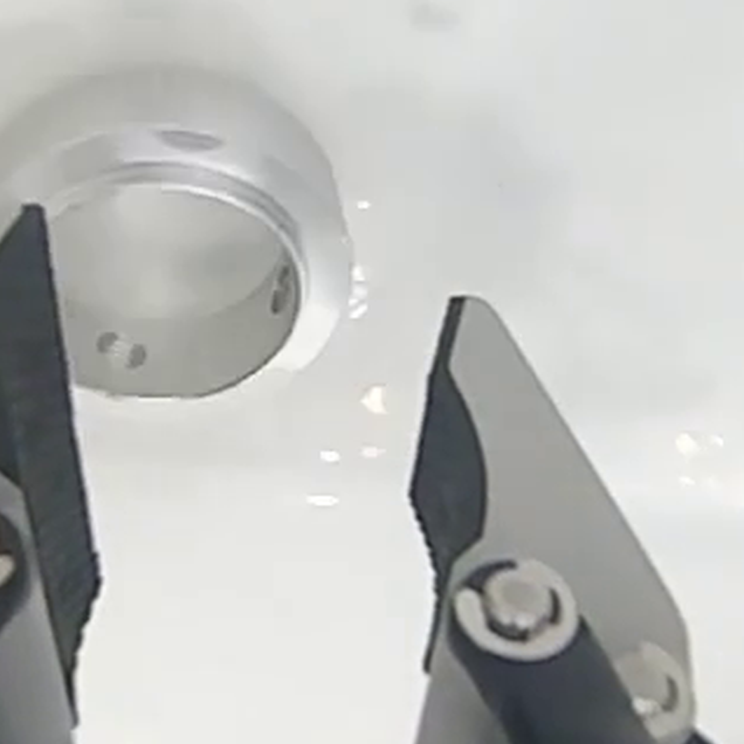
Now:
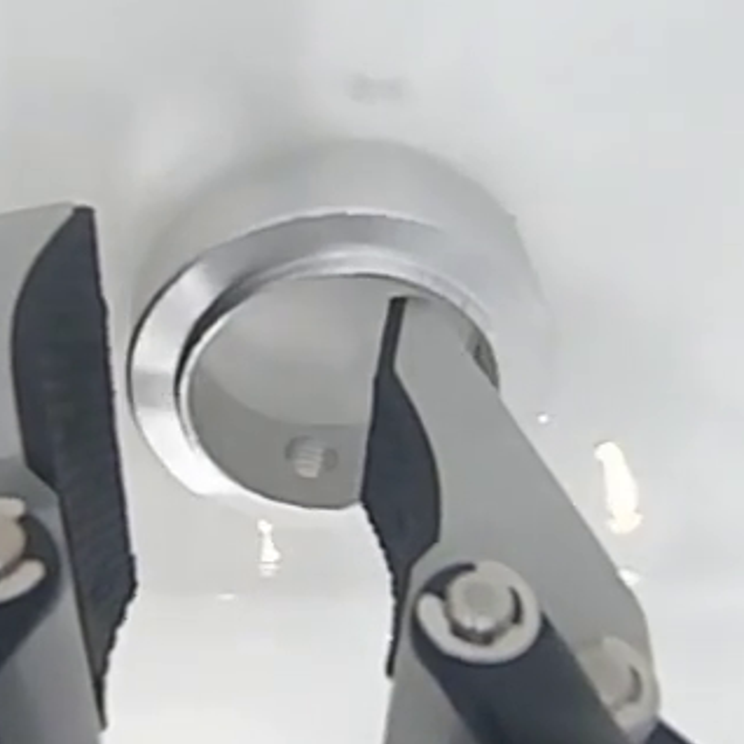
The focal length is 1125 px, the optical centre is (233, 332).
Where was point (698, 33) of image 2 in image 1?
out of view
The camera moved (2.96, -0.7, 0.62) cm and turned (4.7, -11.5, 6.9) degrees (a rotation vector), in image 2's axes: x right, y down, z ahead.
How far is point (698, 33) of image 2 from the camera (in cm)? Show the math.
Match in image 1: out of view, so can't triangulate
Estimated depth: about 11.5 cm
